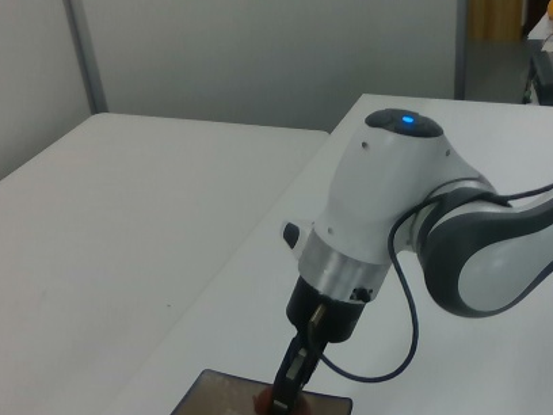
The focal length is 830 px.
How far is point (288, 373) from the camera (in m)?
0.831
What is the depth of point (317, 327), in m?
0.826
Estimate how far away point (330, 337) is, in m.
0.833
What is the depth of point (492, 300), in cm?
71.9
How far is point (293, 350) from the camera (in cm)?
84.0
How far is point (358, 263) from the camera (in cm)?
78.1
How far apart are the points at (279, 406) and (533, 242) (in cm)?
33.7
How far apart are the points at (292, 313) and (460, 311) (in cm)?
18.1
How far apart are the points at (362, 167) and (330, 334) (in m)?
0.177
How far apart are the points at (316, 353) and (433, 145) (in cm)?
25.0
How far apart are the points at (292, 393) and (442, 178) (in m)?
0.264
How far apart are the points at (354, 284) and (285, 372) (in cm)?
11.6
